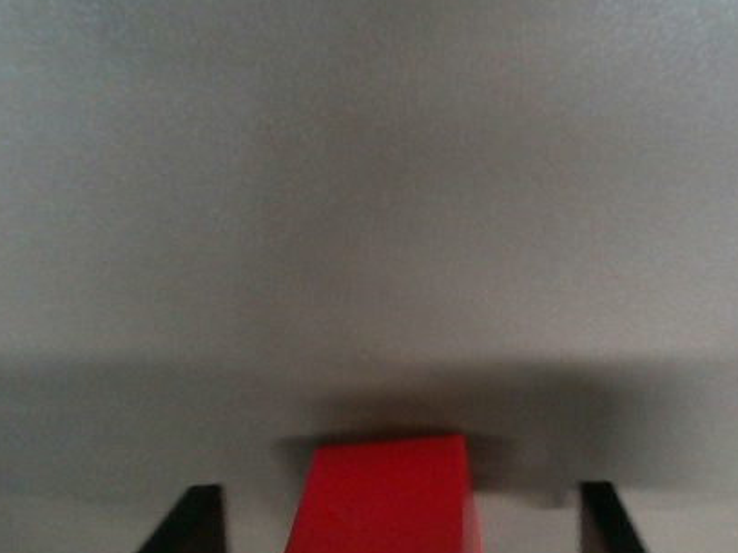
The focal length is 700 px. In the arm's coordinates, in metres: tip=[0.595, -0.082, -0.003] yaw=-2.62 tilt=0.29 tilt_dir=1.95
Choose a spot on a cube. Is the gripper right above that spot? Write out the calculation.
Cube: at (387, 552)
Going straight down, the gripper lands at: (402, 504)
Offset right in the picture ≈ 0.001 m
Offset up in the picture ≈ 0.019 m, after correcting for the viewing angle (in raw pixels, the point is below the landing spot)
Picture right, in the arm's axes = (cos(yaw), sin(yaw)) = (cos(-2.62), sin(-2.62)) = (-0.867, -0.498)
Picture up, in the arm's axes = (-sin(yaw), cos(yaw)) = (0.498, -0.867)
Move = offset right × picture right + offset up × picture up = 0.001 × (-0.867, -0.498) + 0.019 × (0.498, -0.867) = (0.009, -0.017) m
Goal = tip + move = (0.595, -0.082) + (0.009, -0.017) = (0.604, -0.099) m
Distance to move = √(0.009² + (-0.017)²) = 0.019 m
Lined up (within 0.02 m)? 0.019 < 0.02, so yes
